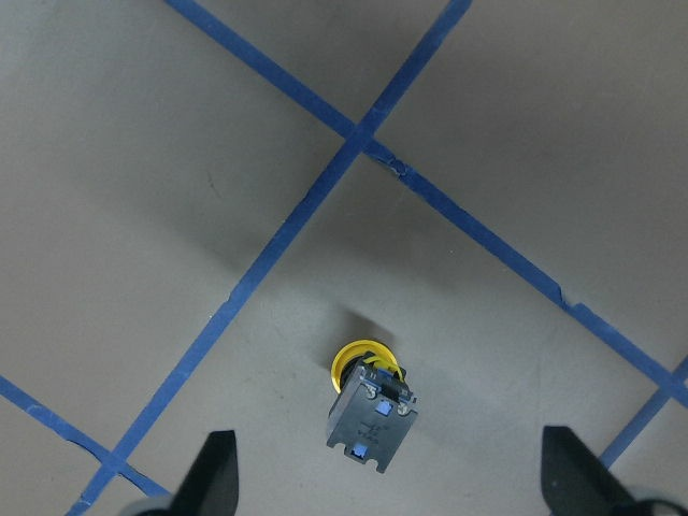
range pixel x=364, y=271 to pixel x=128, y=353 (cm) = 14.6
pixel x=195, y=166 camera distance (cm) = 27.9
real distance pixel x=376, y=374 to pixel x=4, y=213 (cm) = 22.7
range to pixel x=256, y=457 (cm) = 30.1
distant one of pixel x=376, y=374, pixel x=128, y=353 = pixel x=128, y=353
